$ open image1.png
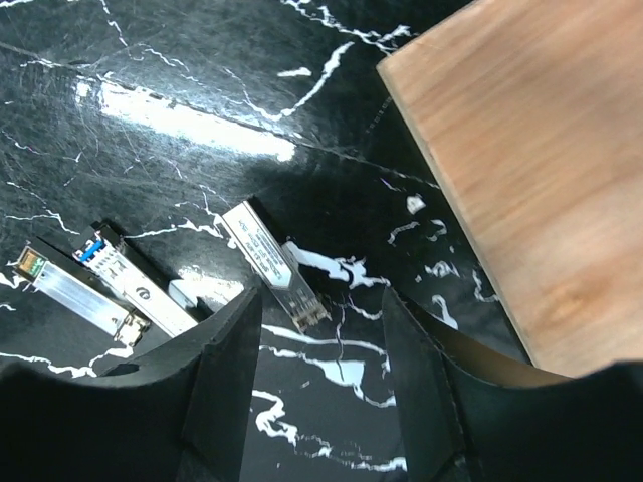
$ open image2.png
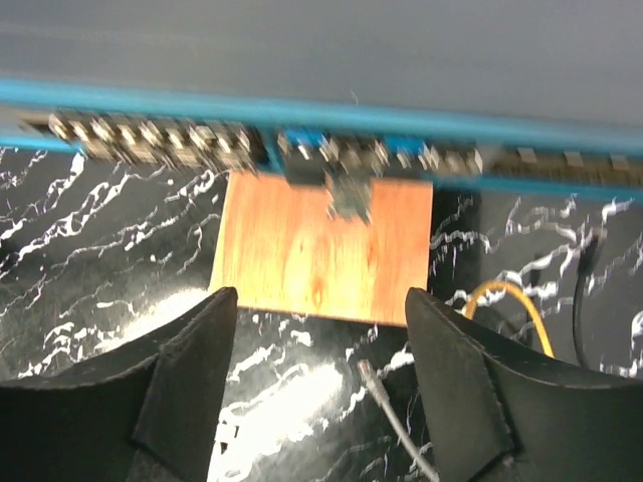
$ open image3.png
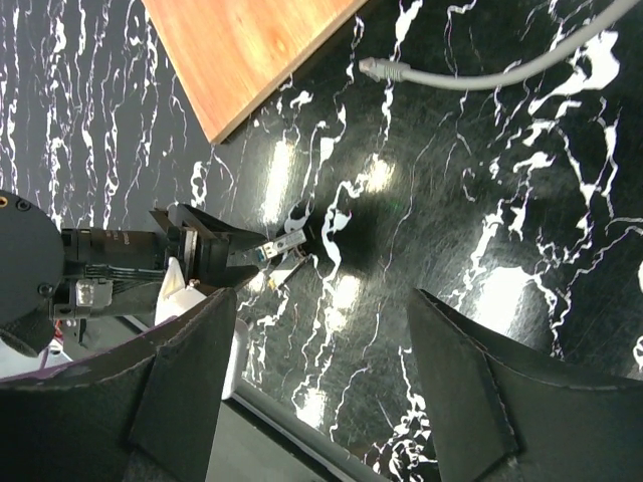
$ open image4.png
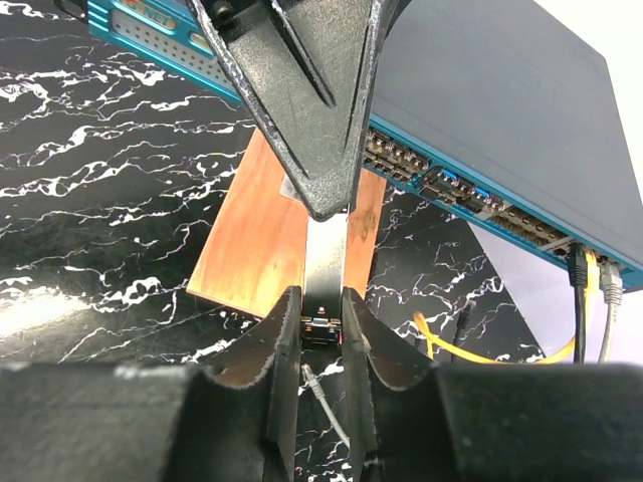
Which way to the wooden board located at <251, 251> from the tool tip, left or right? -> left
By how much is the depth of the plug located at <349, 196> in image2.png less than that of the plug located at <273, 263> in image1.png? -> 2.4 cm
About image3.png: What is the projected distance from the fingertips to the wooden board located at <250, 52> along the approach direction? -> 27.0 cm
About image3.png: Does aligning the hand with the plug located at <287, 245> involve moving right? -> no
